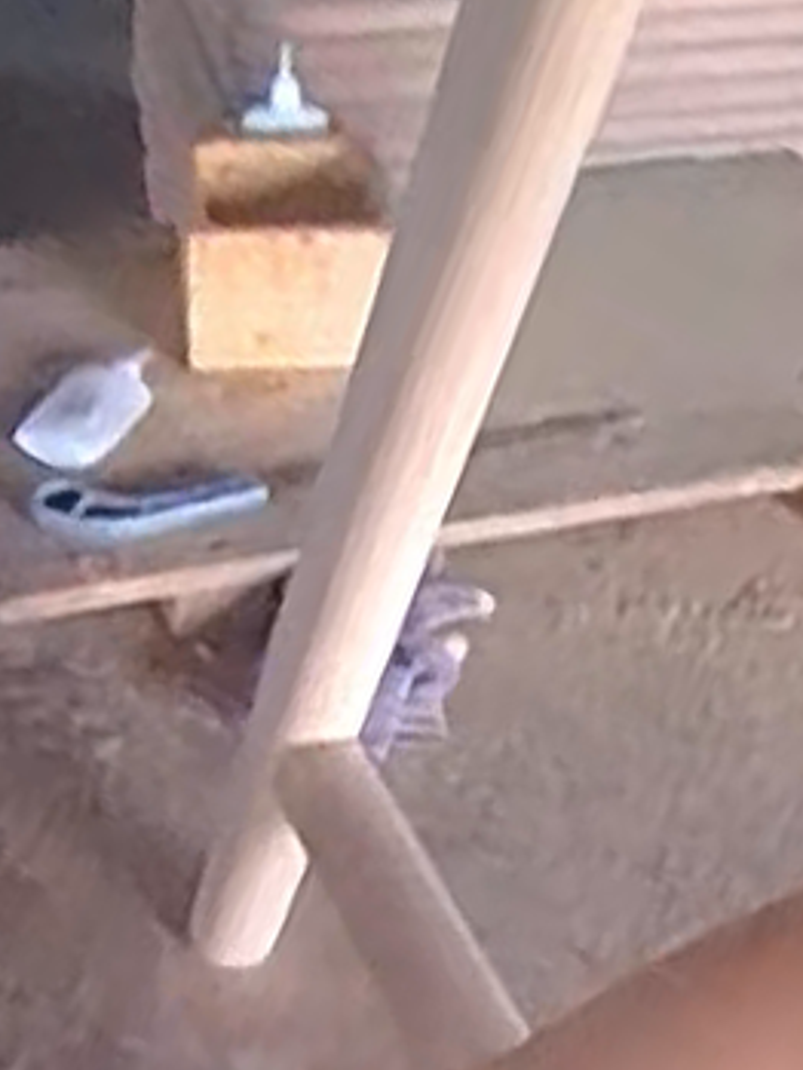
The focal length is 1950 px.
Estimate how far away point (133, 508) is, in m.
0.953
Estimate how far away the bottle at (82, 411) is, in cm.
102.5
